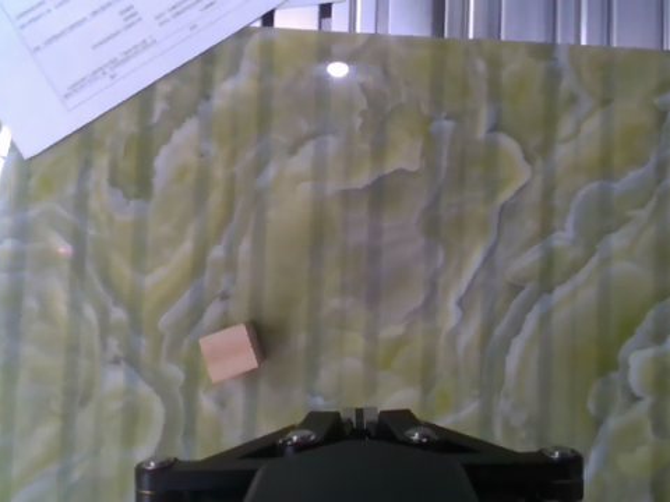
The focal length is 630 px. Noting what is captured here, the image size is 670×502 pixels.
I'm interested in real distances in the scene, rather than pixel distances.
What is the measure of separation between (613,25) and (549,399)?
26.7 centimetres

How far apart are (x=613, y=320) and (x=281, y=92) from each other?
0.915 feet

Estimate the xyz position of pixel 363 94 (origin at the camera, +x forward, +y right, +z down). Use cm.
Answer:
(43.8, 2.0, -11.0)

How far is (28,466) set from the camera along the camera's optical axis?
1.422 feet

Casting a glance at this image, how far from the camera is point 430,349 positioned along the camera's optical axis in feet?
1.410

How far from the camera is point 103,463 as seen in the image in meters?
0.432

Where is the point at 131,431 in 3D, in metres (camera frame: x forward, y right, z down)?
(0.433, -0.135, 0.121)

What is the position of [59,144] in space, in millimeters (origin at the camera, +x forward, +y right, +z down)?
(442, -187, -73)

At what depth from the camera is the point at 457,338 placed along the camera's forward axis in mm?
430

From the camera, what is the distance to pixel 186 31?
0.443 meters

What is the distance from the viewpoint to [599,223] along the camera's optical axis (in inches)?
16.95

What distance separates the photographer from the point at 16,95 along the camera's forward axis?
44.4cm

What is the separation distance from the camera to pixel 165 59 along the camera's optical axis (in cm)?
44.2

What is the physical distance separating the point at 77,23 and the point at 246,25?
4.52 inches

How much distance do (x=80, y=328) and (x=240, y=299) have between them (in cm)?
10.8

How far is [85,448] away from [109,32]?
0.924ft

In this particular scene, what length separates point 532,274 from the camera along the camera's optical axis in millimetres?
430

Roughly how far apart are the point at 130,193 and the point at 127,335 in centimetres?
9.6
